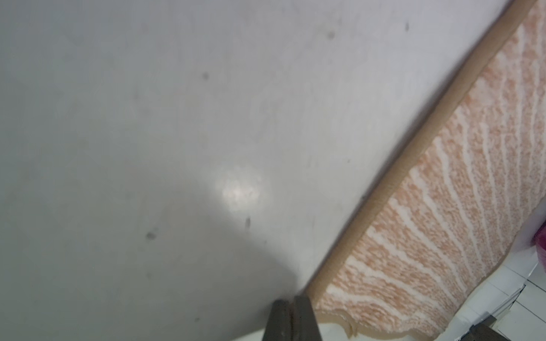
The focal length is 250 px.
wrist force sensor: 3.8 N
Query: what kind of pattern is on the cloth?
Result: it has wavy, uneven stripes in a pale and a darker shade.
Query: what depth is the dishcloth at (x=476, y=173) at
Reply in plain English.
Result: Around 11.6 centimeters.
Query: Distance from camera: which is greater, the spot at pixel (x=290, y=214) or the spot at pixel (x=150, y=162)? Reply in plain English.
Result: Farther: the spot at pixel (x=290, y=214)
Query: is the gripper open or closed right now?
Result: it looks closed, or very nearly, with the two dark tips right next to each other.
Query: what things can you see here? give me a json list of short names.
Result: ["striped cloth with tan border", "grey surface", "dark gripper tips", "bright pink object"]
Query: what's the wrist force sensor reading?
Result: the wrist force sensor reads 3.8 N.
